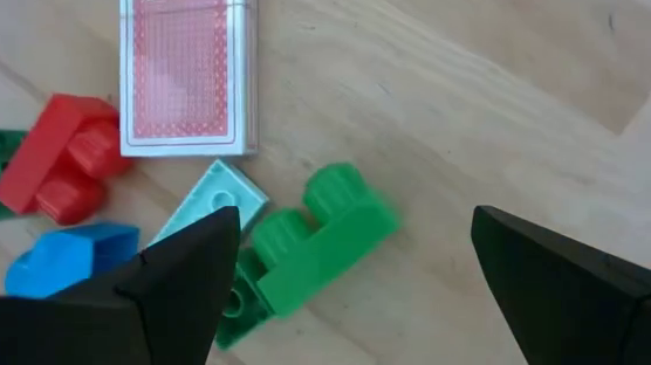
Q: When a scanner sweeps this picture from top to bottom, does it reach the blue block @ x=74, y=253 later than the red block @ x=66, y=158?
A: Yes.
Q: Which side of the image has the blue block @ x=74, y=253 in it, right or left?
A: Left.
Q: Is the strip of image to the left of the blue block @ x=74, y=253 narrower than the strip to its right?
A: Yes.
